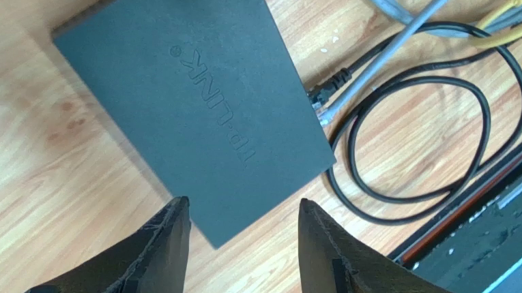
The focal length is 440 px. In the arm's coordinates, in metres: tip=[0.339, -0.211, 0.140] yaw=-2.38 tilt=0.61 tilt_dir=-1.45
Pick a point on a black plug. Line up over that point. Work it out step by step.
Black plug: pixel (325, 90)
Going straight down, the gripper lands at: (170, 120)
Gap right in the picture ≈ 0.102 m
Gap up in the picture ≈ 0.005 m
Picture right, in the arm's axes = (cos(yaw), sin(yaw)) = (cos(-2.38), sin(-2.38)) = (-0.724, -0.690)
Picture up, in the arm's axes = (-sin(yaw), cos(yaw)) = (0.690, -0.724)
Move = gap right * picture right + gap up * picture up = 0.102 * (-0.724, -0.690) + 0.005 * (0.690, -0.724) = (-0.070, -0.074) m
New position = tip + move = (0.339, -0.211) + (-0.070, -0.074) = (0.269, -0.285) m
Distance to move = sqrt((-0.070)^2 + (-0.074)^2) = 0.102 m
Lined up before the move (within 0.02 m)? 0.102 >= 0.02, so no
